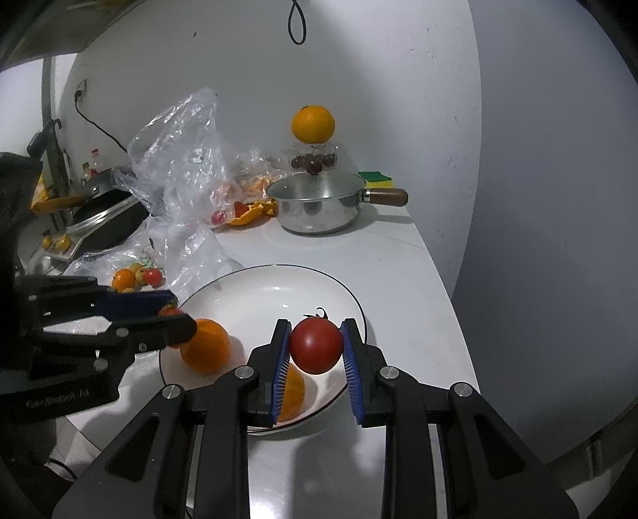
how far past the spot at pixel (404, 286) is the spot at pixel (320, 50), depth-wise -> 188 mm
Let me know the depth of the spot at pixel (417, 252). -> 321 mm
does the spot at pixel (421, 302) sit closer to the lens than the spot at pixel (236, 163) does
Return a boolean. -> true
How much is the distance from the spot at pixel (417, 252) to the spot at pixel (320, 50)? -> 557 mm
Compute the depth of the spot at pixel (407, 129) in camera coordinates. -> 542 mm
